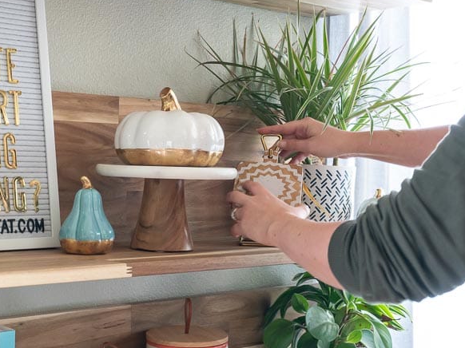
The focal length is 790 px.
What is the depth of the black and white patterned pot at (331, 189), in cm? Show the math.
Endpoints: (328, 164), (328, 222)
Real size ≈ 9.7 cm
Size in the image = 222 − 164 = 58 px
Depth = focal length × real size / size in the image = 790 × 9.7 / 58 = 132.1 cm
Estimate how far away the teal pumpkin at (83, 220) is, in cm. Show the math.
Endpoints: (85, 176), (85, 255)
Real size ≈ 10.9 cm
Size in the image = 255 − 176 = 79 px
Depth = focal length × real size / size in the image = 790 × 10.9 / 79 = 109.0 cm
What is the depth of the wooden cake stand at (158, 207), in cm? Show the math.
Endpoints: (95, 169), (237, 173)
Real size ≈ 20.9 cm
Size in the image = √((237 − 95)² + (173 − 169)²) = 142 px
Depth = focal length × real size / size in the image = 790 × 20.9 / 142 = 116.3 cm
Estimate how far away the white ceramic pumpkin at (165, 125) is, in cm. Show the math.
Endpoints: (114, 133), (224, 132)
Real size ≈ 15.4 cm
Size in the image = √((224 − 114)² + (133 − 132)²) = 110 px
Depth = focal length × real size / size in the image = 790 × 15.4 / 110 = 110.6 cm
